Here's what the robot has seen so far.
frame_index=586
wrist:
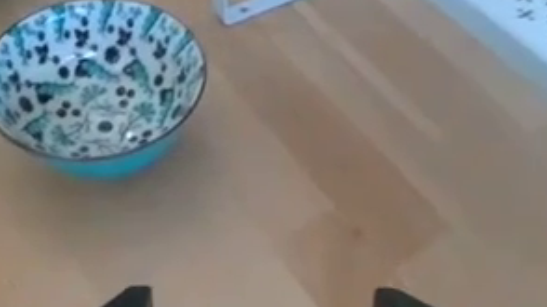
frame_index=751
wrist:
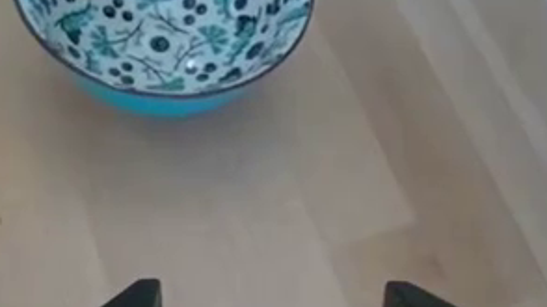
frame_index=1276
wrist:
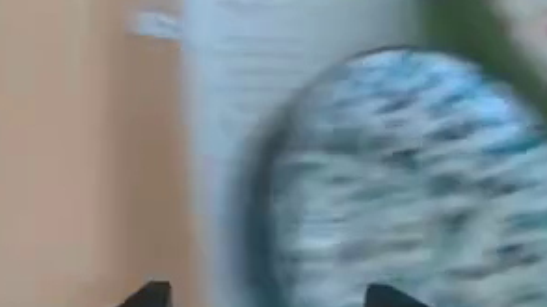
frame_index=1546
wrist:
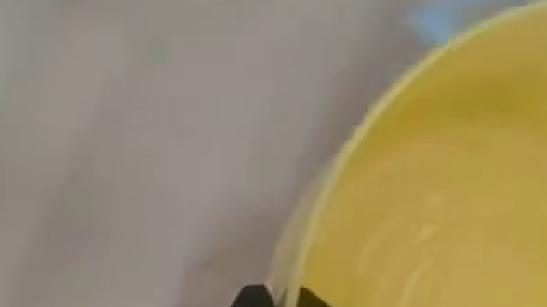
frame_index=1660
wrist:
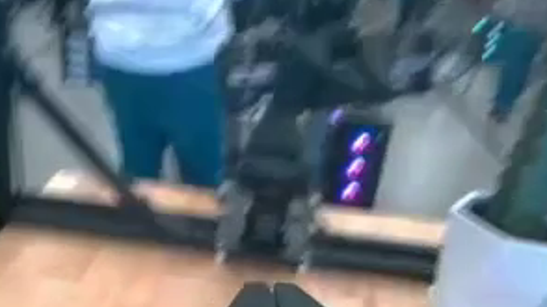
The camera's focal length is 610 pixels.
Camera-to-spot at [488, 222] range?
72.9 cm
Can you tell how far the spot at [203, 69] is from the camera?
131.7 cm
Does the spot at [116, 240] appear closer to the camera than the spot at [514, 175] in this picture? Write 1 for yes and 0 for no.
0
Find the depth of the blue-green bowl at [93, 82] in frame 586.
37.0 cm
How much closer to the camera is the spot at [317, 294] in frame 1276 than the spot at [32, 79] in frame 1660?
50.0 cm
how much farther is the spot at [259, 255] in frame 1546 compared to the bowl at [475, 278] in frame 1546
22.8 cm
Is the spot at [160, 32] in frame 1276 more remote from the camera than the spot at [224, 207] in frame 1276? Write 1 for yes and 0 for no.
1
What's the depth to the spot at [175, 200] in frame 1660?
98.1 cm
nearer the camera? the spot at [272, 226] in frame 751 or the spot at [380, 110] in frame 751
The spot at [272, 226] in frame 751
